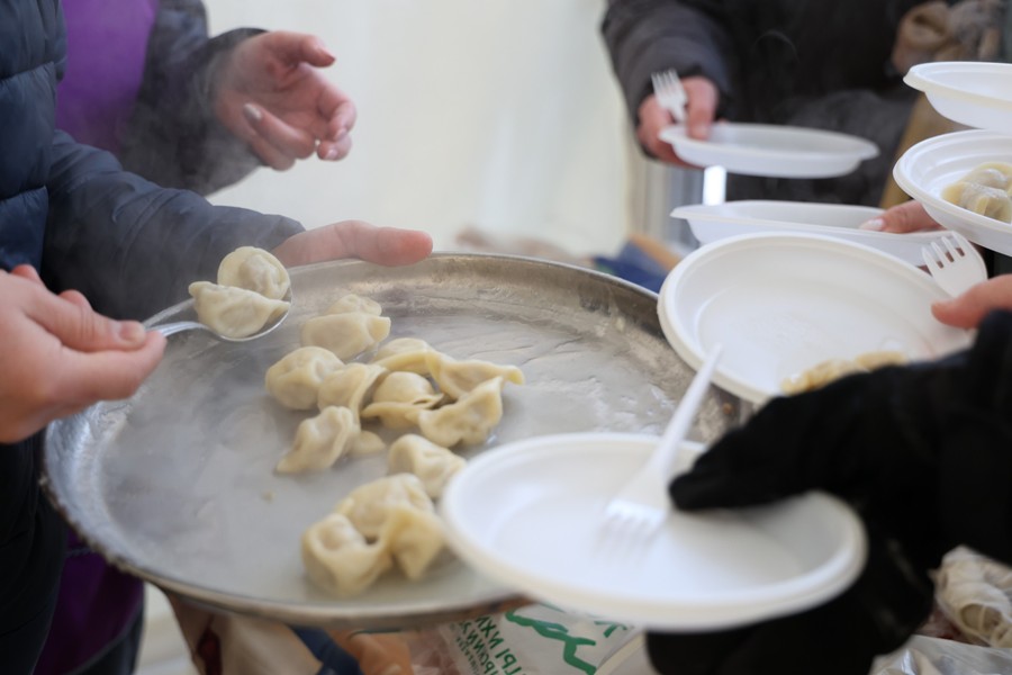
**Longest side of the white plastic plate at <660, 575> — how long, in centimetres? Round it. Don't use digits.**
twenty centimetres

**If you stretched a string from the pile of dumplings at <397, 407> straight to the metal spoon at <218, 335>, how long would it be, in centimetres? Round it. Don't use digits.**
sixteen centimetres

